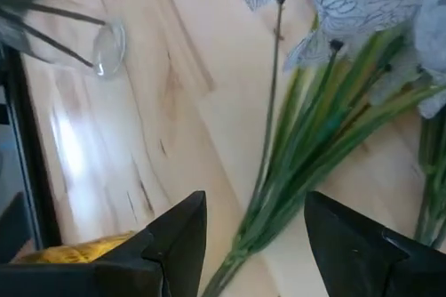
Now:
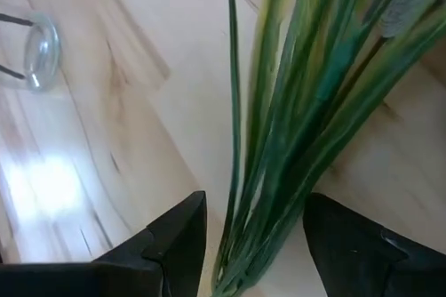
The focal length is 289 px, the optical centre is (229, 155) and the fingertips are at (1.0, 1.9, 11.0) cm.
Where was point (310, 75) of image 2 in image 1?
[315, 122]
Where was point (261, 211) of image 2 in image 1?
[271, 200]
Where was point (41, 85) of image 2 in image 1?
[105, 75]
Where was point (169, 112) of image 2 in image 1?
[210, 116]
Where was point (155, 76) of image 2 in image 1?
[203, 86]
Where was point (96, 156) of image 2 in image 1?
[147, 137]
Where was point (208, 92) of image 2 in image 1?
[243, 108]
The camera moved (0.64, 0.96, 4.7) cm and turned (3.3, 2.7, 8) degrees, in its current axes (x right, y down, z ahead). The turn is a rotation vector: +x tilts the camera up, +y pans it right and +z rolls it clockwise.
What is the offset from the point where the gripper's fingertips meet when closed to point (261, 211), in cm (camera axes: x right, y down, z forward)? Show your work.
In image 1: (271, 200)
Lens distortion: small
With the camera's turn undone = (271, 200) rotated by (-3.3, -2.7, -8) degrees = (265, 211)
Disparity in x = 265 - 261 = 4 px, too small to triangulate
Depth by eye ~ 10.7 cm
Right of the camera = (x - centre x) * depth / focal length = (261 - 229) * 10.7 / 289 = 1.2 cm
Down from the camera = (y - centre y) * depth / focal length = (211 - 155) * 10.7 / 289 = 2.1 cm
From the fingertips = (right, down, depth) - fingertips = (1.2, 2.1, 10.7) - (1.0, 1.9, 11.0) = (0.2, 0.2, -0.3) cm
Between the fingers? yes
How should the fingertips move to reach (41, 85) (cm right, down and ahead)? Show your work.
In image 1: (105, 75)
Lens distortion: small
With the camera's turn undone = (105, 75) rotated by (-3.3, -2.7, -8) degrees = (81, 110)
Disparity in x = 81 - 41 = 40 px
Pixels from centre = 81 - 229 = -148 px
Depth = (focal length * move right - pixels from centre * move ahead) / disparity = (289 * 0.64 - (-148) * 4.7) / 40 = (184.96 - (-695.6)) / 40 = 880.56 / 40 = 22.0 cm
Right of the camera ~ -14.5 cm
Down from the camera ~ -5.4 cm
From the fingertips = (right, down, depth) - fingertips = (-14.5, -5.4, 22.0) - (1.0, 1.9, 11.0) = (-15.5, -7.3, 11.0) cm
Between the fingers? no
